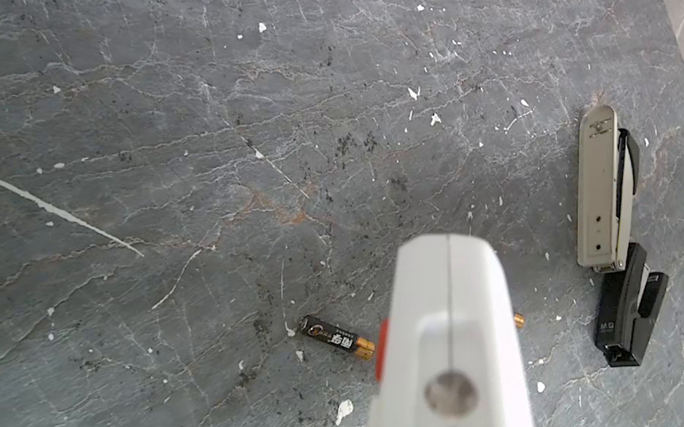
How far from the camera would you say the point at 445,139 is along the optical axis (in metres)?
0.36

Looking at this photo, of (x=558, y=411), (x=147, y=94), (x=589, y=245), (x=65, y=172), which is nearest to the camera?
(x=65, y=172)

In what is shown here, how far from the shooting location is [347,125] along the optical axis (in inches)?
12.74

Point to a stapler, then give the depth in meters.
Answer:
[602, 189], 0.404 meters

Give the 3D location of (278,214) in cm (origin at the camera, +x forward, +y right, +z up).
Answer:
(28.9, -3.2, 0.0)

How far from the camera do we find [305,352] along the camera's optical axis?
27.7cm

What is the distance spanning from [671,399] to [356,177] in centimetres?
36.7

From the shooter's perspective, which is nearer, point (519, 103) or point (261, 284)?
point (261, 284)

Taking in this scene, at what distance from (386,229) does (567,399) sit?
19.4 centimetres

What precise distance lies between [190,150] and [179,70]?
0.04 m

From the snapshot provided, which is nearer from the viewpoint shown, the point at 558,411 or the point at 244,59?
the point at 244,59

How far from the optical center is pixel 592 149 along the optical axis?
0.43 metres

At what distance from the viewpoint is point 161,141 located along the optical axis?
271 millimetres

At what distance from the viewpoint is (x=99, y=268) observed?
9.71 inches

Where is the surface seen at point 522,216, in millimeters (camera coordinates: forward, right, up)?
(381, 150, -1)

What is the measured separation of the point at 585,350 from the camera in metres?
0.38

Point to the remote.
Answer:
[448,371]

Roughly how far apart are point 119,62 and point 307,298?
14.7 centimetres

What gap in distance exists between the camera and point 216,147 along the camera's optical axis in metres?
0.28
